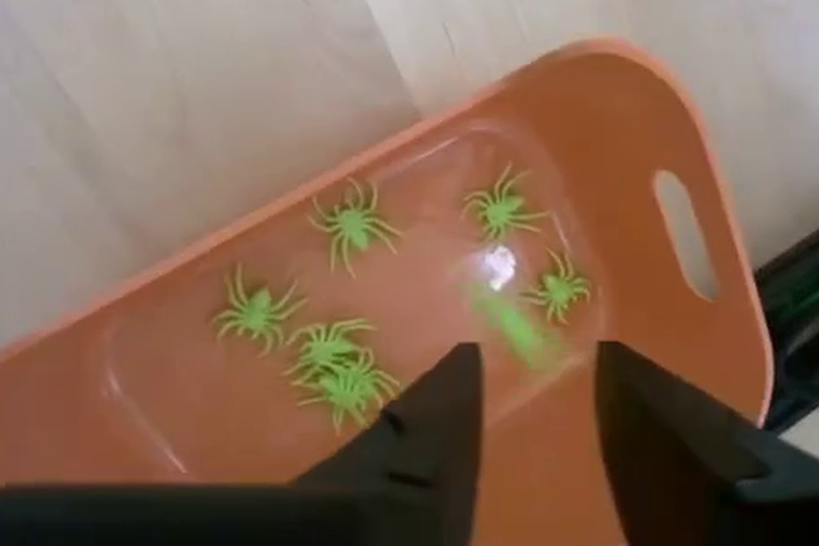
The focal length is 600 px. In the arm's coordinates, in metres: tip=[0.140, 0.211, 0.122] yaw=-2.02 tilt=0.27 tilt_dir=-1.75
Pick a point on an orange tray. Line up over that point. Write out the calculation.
Orange tray: at (126, 399)
Going straight down, the gripper lands at: (413, 217)
Error right in the image ≈ -0.111 m
Error up in the image ≈ -0.064 m
Image right, in the arm's axes = (cos(yaw), sin(yaw)) = (cos(-2.02), sin(-2.02)) = (-0.434, -0.901)
Image up, in the arm's axes = (-sin(yaw), cos(yaw)) = (0.901, -0.434)
Move = error right × image right + error up × image up = -0.111 × (-0.434, -0.901) + (-0.064) × (0.901, -0.434) = (-0.009, 0.128) m
Goal = tip + move = (0.140, 0.211) + (-0.009, 0.128) = (0.131, 0.339) m
Distance to move = √((-0.009)² + 0.128²) = 0.128 m
Lined up already (within 0.02 m)? 0.128 ≥ 0.02, so no
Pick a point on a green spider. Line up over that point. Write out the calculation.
Green spider: at (352, 223)
Going straight down, the gripper lands at: (413, 217)
Error right in the image ≈ -0.023 m
Error up in the image ≈ -0.001 m
Image right, in the arm's axes = (cos(yaw), sin(yaw)) = (cos(-2.02), sin(-2.02)) = (-0.434, -0.901)
Image up, in the arm's axes = (-sin(yaw), cos(yaw)) = (0.901, -0.434)
Move = error right × image right + error up × image up = -0.023 × (-0.434, -0.901) + (-0.001) × (0.901, -0.434) = (0.009, 0.021) m
Goal = tip + move = (0.140, 0.211) + (0.009, 0.021) = (0.149, 0.232) m
Distance to move = √(0.009² + 0.021²) = 0.023 m
Lined up already (within 0.02 m)? 0.023 ≥ 0.02, so no
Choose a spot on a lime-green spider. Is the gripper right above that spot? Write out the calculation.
Lime-green spider: at (564, 289)
Going straight down, the gripper lands at: (413, 217)
Error right in the image ≈ 0.066 m
Error up in the image ≈ -0.036 m
Image right, in the arm's axes = (cos(yaw), sin(yaw)) = (cos(-2.02), sin(-2.02)) = (-0.434, -0.901)
Image up, in the arm's axes = (-sin(yaw), cos(yaw)) = (0.901, -0.434)
Move = error right × image right + error up × image up = 0.066 × (-0.434, -0.901) + (-0.036) × (0.901, -0.434) = (-0.061, -0.044) m
Goal = tip + move = (0.140, 0.211) + (-0.061, -0.044) = (0.079, 0.167) m
Distance to move = √((-0.061)² + (-0.044)²) = 0.075 m
Lined up (within 0.02 m)? 0.075 ≥ 0.02, so no
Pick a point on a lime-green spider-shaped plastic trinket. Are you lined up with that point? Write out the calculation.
Lime-green spider-shaped plastic trinket: at (356, 386)
Going straight down, the gripper lands at: (413, 217)
Error right in the image ≈ -0.026 m
Error up in the image ≈ -0.069 m
Image right, in the arm's axes = (cos(yaw), sin(yaw)) = (cos(-2.02), sin(-2.02)) = (-0.434, -0.901)
Image up, in the arm's axes = (-sin(yaw), cos(yaw)) = (0.901, -0.434)
Move = error right × image right + error up × image up = -0.026 × (-0.434, -0.901) + (-0.069) × (0.901, -0.434) = (-0.051, 0.053) m
Goal = tip + move = (0.140, 0.211) + (-0.051, 0.053) = (0.089, 0.264) m
Distance to move = √((-0.051)² + 0.053²) = 0.074 m
Lined up (within 0.02 m)? 0.074 ≥ 0.02, so no
